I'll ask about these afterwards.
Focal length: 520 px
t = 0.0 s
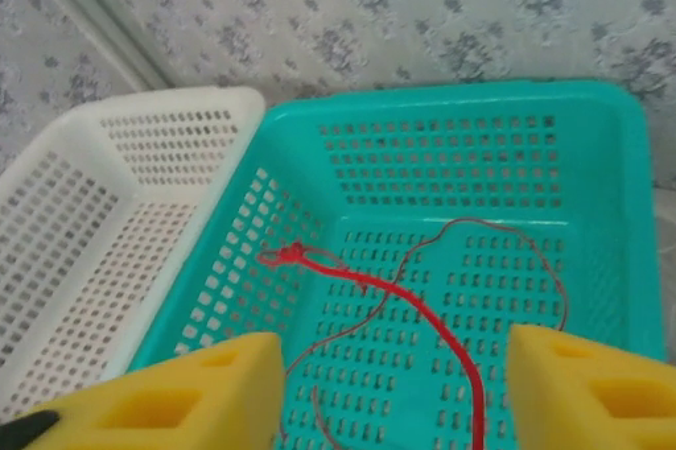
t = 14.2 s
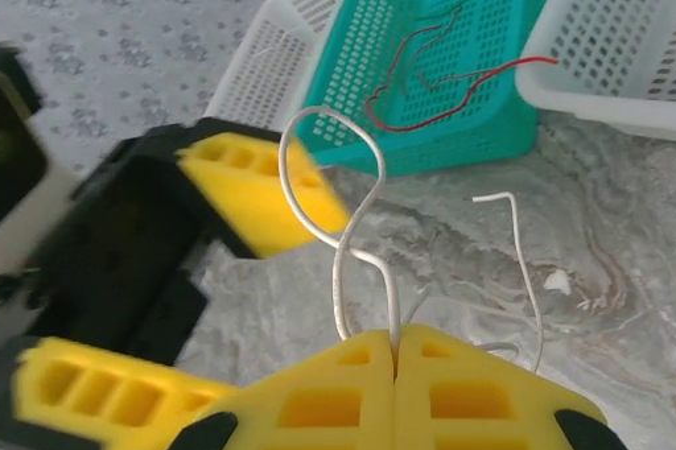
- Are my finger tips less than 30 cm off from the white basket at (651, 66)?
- no
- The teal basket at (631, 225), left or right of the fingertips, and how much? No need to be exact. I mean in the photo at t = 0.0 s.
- Just about 11 cm right.
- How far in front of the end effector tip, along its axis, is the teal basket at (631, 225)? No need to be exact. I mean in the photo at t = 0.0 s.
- The teal basket at (631, 225) is 13 cm ahead.
